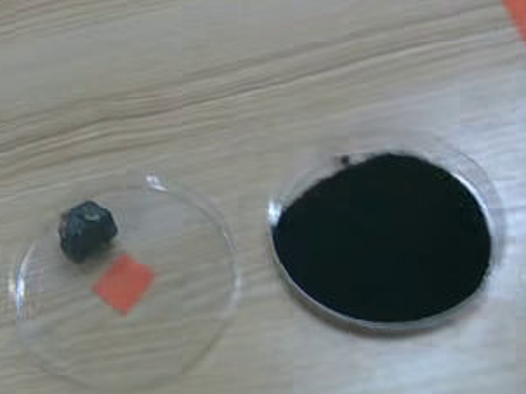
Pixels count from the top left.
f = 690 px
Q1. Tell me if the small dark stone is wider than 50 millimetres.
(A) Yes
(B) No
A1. (B)

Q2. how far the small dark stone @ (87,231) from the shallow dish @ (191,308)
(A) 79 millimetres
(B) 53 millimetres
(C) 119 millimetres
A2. (B)

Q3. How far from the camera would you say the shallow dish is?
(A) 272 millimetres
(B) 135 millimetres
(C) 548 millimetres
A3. (A)

